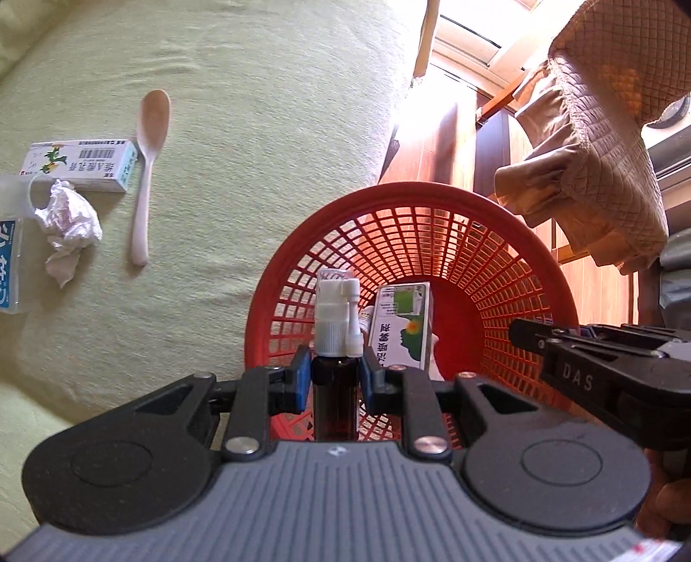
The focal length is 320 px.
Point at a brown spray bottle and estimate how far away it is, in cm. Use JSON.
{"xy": [335, 398], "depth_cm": 12.9}
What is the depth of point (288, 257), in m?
0.208
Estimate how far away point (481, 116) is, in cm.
93.5
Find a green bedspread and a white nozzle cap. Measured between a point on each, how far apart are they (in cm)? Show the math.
Green bedspread: at (242, 130), depth ≈ 26.1 cm
White nozzle cap: at (335, 316), depth ≈ 13.1 cm
Gap in the image plane ≈ 18.1 cm
Depth gap = 26.1 - 13.1 = 13.0 cm
Straight-line distance = √(gap in the image plane² + depth gap²) = √(18.1² + 13.0²) = 22.3 cm
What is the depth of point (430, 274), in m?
0.286
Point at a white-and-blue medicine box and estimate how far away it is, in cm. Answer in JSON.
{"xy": [82, 167], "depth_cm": 18.8}
